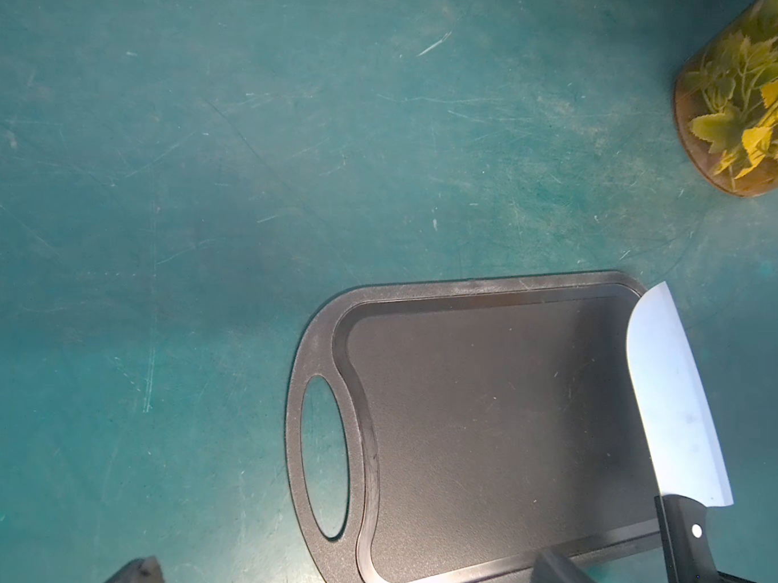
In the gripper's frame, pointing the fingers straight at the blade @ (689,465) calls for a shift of 22.7 cm to the right and 10.1 cm down.
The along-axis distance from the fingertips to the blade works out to 13.0 cm.
